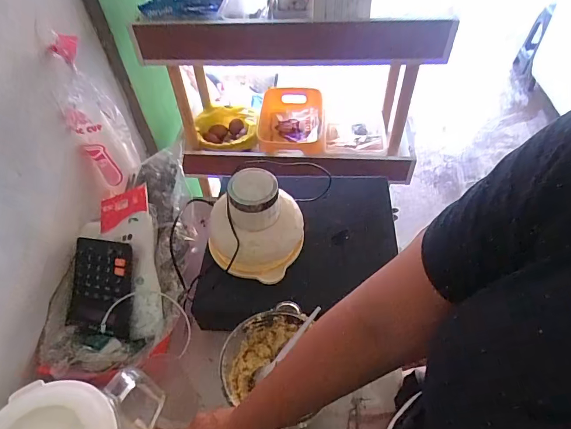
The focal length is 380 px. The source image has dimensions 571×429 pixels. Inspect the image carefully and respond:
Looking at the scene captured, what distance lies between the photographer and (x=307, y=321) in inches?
23.89

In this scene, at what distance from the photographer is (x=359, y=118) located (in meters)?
1.13

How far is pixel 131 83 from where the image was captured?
32.92 inches

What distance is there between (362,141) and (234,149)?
1.072ft

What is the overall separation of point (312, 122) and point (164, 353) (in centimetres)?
69.6

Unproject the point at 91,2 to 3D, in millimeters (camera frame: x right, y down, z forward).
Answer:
(-356, -390, 689)

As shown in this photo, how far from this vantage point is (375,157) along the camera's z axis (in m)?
0.91

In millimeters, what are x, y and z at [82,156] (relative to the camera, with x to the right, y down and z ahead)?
(-394, -113, 727)

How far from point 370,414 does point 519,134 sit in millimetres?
2309

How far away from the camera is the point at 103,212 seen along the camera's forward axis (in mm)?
688

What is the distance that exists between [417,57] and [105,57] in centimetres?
61.3

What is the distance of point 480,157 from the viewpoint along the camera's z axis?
222.9 centimetres

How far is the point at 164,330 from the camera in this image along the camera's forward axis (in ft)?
1.98

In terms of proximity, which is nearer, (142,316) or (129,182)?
(142,316)

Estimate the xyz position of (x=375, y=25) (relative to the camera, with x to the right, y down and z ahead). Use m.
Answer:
(0.152, -0.320, 0.641)

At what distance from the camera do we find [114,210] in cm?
68.2

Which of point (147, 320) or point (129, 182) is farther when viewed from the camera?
point (129, 182)

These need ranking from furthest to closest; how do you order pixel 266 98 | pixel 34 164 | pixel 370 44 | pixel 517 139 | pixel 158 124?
pixel 517 139 > pixel 266 98 > pixel 158 124 > pixel 370 44 > pixel 34 164

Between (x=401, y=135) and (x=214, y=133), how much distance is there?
50.0 centimetres

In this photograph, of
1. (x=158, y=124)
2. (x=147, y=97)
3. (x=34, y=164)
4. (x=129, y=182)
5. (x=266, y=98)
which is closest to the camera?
(x=34, y=164)

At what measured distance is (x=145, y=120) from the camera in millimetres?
938

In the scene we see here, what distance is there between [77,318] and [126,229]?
177 millimetres

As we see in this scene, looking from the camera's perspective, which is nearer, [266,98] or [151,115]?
[151,115]
